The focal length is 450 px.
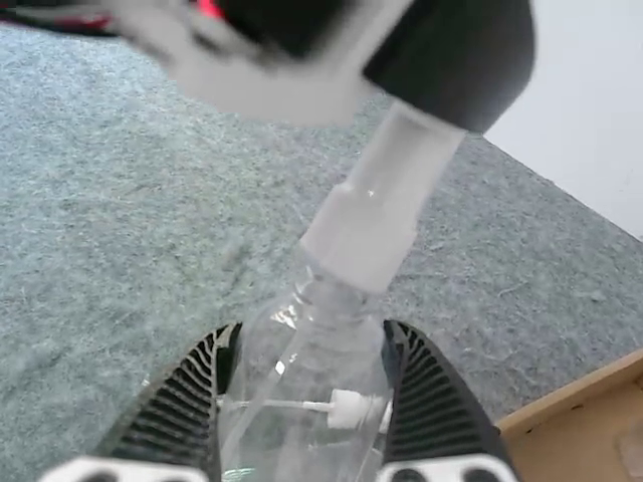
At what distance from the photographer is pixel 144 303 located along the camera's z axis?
26.3cm

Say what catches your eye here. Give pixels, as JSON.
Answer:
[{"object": "clear bottle", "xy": [300, 422]}]

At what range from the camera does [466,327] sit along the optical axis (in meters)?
0.297

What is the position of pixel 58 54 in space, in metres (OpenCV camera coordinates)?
(-0.243, -0.168, 0.406)

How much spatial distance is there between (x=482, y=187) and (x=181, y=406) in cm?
35.7

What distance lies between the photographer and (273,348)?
12.2 centimetres

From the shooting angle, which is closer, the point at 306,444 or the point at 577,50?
the point at 306,444

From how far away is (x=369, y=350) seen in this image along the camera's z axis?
123 mm

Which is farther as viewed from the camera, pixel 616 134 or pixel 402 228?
pixel 616 134

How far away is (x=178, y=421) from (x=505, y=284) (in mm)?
286

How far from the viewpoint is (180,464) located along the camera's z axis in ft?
0.260

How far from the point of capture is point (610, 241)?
38.4 cm

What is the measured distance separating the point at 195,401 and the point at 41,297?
210 mm

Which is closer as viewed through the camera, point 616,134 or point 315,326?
point 315,326

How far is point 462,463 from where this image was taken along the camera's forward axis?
7.8 centimetres

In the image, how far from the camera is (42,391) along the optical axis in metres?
0.225

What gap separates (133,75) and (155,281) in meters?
0.222

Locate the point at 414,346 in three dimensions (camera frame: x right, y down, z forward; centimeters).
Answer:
(2.3, 2.8, 12.2)
